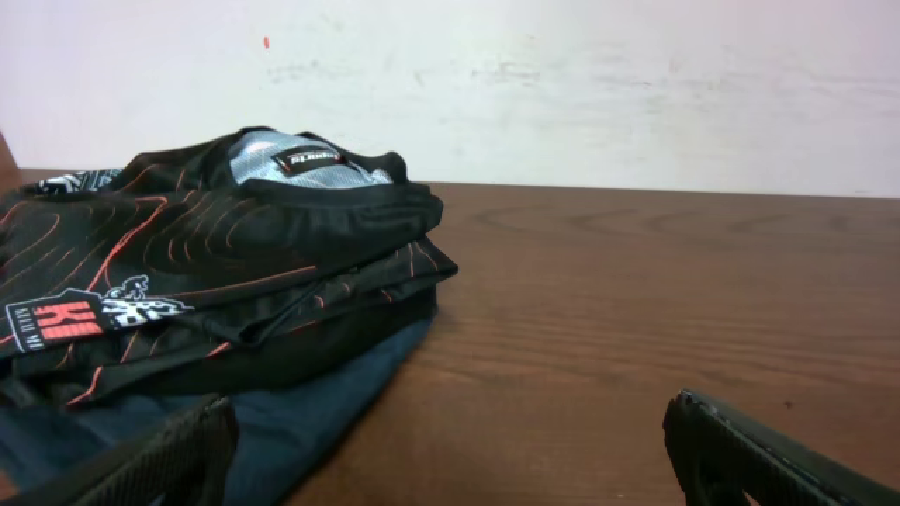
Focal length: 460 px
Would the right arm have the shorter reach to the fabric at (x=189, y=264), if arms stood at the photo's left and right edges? No.
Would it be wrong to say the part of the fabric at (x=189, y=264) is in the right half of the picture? Yes.
